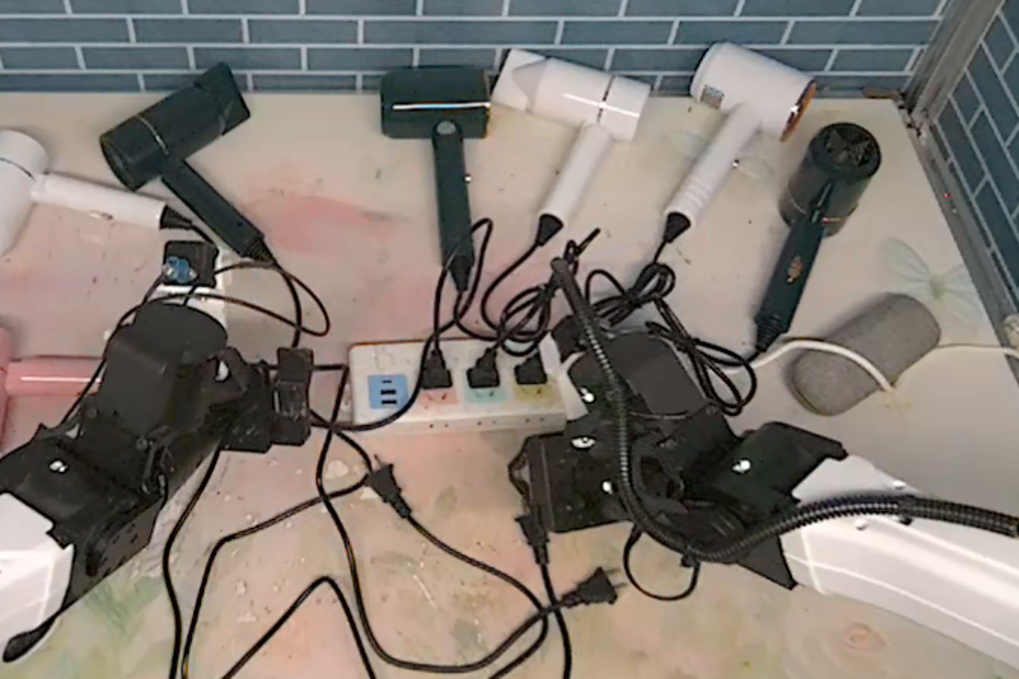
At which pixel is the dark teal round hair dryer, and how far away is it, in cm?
(823, 195), 107.3 cm
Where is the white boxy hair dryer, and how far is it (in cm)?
(572, 174), 112.9 cm
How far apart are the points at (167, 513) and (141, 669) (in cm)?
12.4
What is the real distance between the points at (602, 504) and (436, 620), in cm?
20.5
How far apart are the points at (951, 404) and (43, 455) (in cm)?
80.8
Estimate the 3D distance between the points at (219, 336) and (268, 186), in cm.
50.0
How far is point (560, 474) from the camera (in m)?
0.775
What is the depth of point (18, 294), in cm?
108.0
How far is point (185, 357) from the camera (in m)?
0.634
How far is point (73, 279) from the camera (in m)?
1.092
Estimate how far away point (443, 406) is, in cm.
95.7
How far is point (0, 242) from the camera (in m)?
1.068
